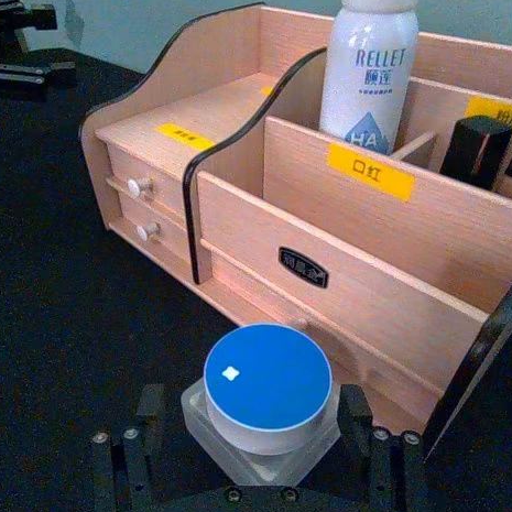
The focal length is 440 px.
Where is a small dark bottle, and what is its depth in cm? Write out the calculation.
Position in the image: (477, 150)
Edge pixels: (450, 139), (502, 158)
Apparent span = √((502 − 450)² + (158 − 139)²) = 55 px
Real span ≈ 2.5 cm
Distance = focal length × real span ÷ apparent span = 440 × 2.5 ÷ 55 = 20.0 cm
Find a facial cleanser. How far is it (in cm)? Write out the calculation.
Position in the image: (370, 74)
Edge pixels: (326, 60), (409, 77)
Apparent span = √((409 − 326)² + (77 − 60)²) = 85 px
Real span ≈ 4.2 cm
Distance = focal length × real span ÷ apparent span = 440 × 4.2 ÷ 85 = 21.7 cm
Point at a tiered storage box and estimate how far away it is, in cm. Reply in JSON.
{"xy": [356, 262], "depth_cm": 18.6}
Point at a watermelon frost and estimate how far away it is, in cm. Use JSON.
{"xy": [268, 378], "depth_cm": 18.1}
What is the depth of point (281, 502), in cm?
10.1
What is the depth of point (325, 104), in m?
0.242
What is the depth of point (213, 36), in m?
0.341
